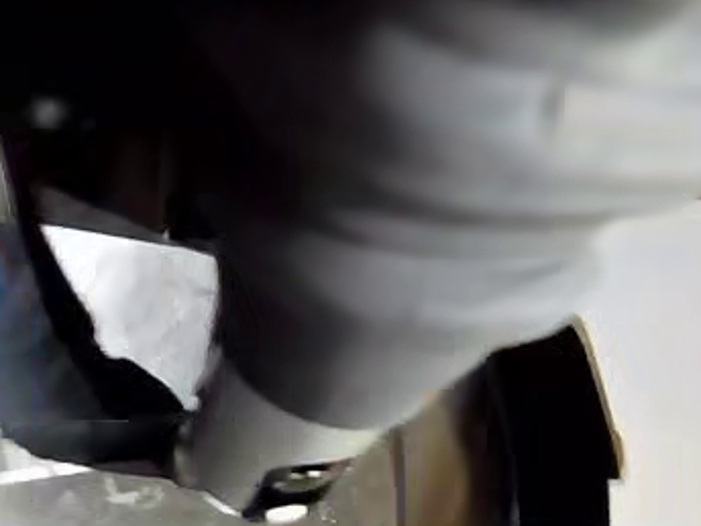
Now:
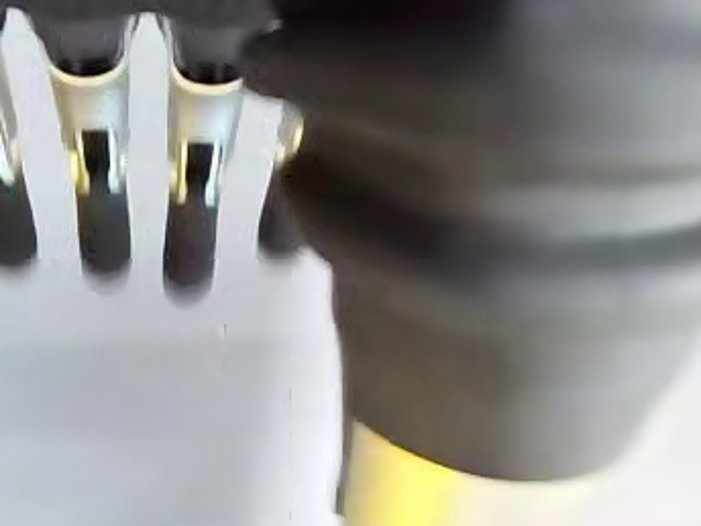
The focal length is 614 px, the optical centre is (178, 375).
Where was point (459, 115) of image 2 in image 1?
moved
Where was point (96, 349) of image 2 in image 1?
hidden
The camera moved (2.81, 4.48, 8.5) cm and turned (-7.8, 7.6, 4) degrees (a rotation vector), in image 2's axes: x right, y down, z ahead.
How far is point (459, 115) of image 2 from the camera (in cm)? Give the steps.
In image 1: it moved, so can't triangulate
Estimated depth: about 6.6 cm
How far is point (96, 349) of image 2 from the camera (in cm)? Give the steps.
In image 1: hidden, so can't triangulate
Estimated depth: about 56.5 cm
